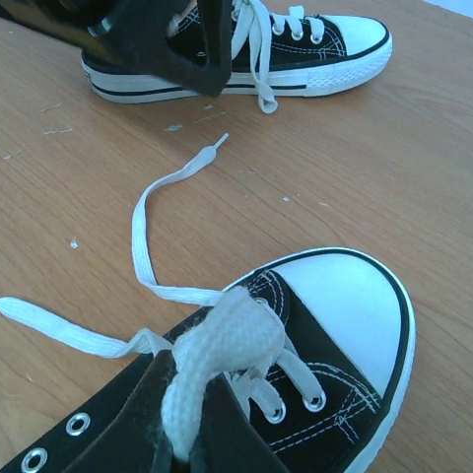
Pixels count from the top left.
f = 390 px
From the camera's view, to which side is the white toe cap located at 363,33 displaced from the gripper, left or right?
right
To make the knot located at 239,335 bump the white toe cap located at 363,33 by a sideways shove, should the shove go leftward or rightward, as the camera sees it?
rightward
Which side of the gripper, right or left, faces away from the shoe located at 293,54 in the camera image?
left
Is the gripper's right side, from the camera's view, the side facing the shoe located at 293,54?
yes
